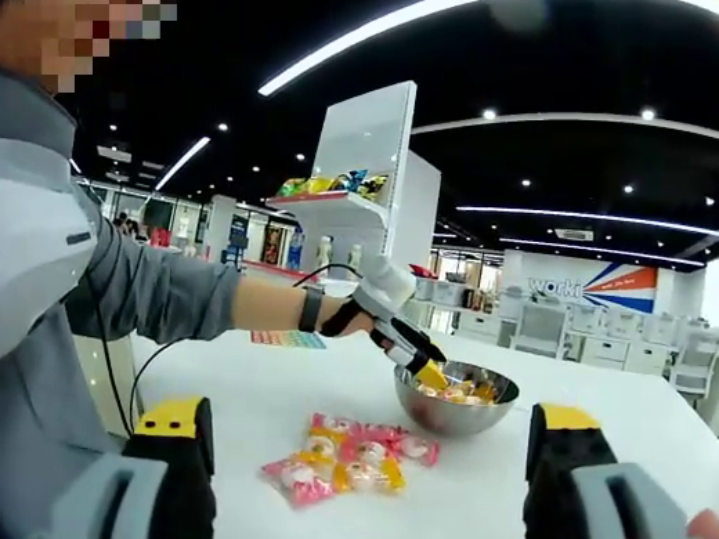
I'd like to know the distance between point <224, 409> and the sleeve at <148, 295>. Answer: Around 0.6 feet.
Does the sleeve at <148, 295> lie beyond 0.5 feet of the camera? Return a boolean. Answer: True
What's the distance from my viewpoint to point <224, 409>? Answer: Around 1.2 feet.
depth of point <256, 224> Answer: Around 17.9 feet.
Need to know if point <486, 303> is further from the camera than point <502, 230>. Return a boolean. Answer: False
